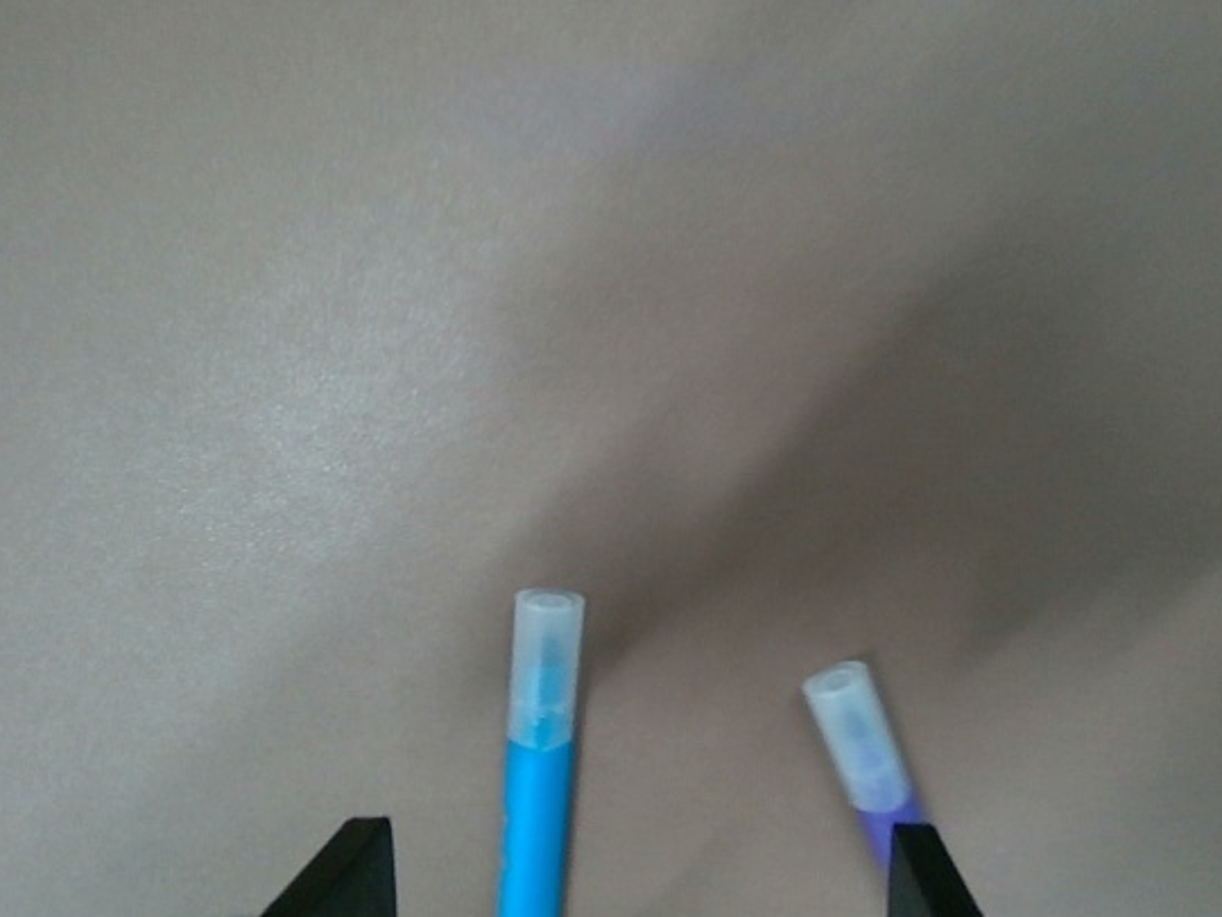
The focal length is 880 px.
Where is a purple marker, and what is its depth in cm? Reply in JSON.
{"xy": [842, 693], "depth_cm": 21.4}
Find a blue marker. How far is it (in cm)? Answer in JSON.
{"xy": [546, 614], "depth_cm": 20.6}
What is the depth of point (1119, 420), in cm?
20.7
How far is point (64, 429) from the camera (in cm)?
18.9
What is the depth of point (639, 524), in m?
0.205
